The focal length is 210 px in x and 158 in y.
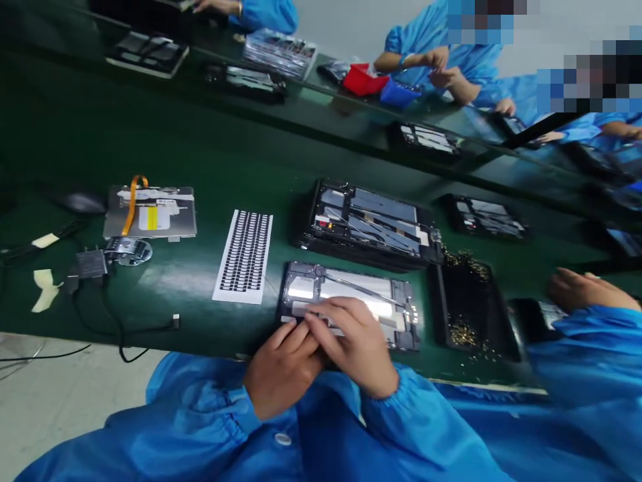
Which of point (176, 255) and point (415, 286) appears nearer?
point (176, 255)

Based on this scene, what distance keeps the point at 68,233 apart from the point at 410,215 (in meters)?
0.56

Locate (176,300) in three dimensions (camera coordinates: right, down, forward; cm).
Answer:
(-20.4, 11.4, 26.0)

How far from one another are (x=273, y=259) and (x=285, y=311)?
0.11 metres

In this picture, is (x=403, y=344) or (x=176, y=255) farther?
(x=403, y=344)

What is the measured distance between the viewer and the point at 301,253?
0.39 metres

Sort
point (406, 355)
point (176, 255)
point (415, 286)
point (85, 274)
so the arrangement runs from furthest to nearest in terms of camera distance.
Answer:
point (415, 286)
point (406, 355)
point (176, 255)
point (85, 274)

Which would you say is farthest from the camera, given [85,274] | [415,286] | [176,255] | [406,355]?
[415,286]

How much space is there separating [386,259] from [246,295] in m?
0.26

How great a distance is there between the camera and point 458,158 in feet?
2.91

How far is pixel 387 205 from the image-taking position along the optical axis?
44.0 cm

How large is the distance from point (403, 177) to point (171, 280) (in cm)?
74.4

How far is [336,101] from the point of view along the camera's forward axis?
83.9 cm

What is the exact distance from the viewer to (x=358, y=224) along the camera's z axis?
1.237 ft

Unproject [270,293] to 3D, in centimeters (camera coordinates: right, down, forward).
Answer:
(-8.1, 11.3, 33.2)

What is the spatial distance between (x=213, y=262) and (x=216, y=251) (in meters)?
0.02

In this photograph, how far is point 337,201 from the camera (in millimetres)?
388

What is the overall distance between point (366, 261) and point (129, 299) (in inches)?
15.52

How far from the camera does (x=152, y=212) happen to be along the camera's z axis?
293 millimetres

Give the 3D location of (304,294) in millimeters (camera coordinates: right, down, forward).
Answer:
(-27, 115, 347)

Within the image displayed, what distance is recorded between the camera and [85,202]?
9.38 inches

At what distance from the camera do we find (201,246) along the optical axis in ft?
1.03
